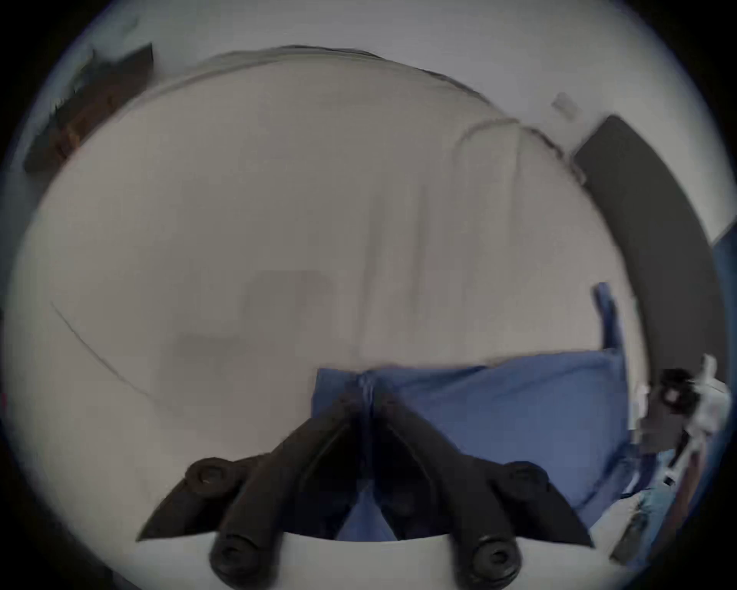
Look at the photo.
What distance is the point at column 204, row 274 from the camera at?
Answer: 116 millimetres
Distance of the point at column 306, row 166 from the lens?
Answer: 168 millimetres
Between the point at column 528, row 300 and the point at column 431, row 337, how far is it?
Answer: 126 millimetres
